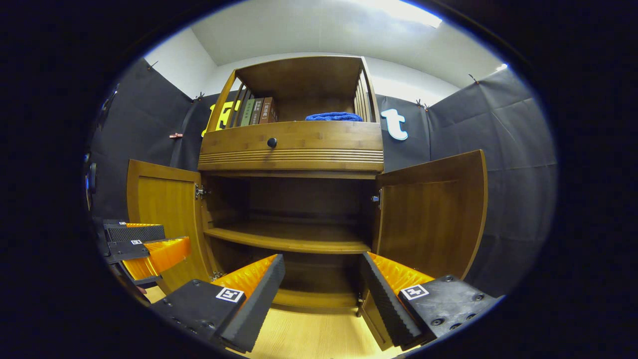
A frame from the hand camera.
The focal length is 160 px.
The picture puts point (438,147) at a depth of 938 millimeters.
Measured from the camera, point (262,112) is 662 millimeters away.
From the viewpoint of this photo, point (394,121) is 1020 millimeters away.
